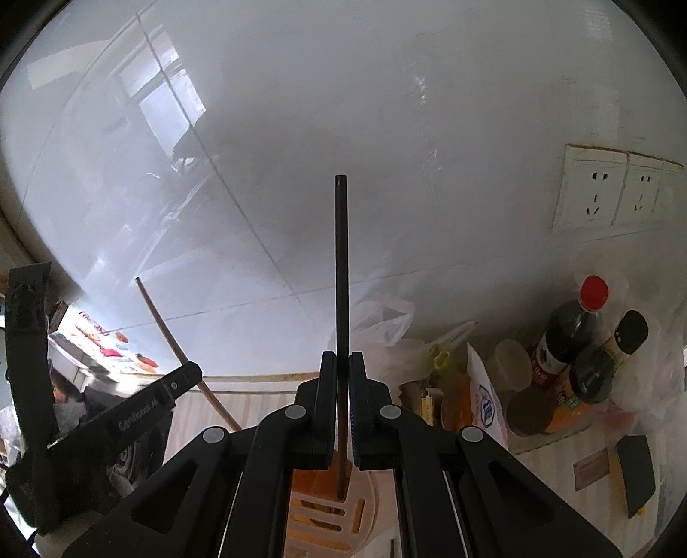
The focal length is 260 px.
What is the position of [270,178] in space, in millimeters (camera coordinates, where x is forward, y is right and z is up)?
(178, -54, 83)

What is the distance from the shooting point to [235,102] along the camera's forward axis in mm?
132

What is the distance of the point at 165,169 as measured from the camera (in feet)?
0.53

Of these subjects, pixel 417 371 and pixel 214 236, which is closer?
pixel 214 236

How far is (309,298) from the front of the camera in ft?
0.88

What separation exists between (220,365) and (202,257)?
241 mm

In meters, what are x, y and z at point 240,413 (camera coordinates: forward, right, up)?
(0.436, -0.197, -0.234)

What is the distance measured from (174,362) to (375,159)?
0.47m

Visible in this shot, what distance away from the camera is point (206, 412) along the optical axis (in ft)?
1.49

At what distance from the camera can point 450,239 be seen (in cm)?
21.8

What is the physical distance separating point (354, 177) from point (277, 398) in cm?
39.8

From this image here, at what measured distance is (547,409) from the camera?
20.8 centimetres

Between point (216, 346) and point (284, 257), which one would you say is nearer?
point (284, 257)

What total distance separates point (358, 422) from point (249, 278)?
0.20 m

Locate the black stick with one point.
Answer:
(341, 266)

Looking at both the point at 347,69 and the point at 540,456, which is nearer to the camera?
the point at 347,69

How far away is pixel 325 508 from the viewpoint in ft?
0.50

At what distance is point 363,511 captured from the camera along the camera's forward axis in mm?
144
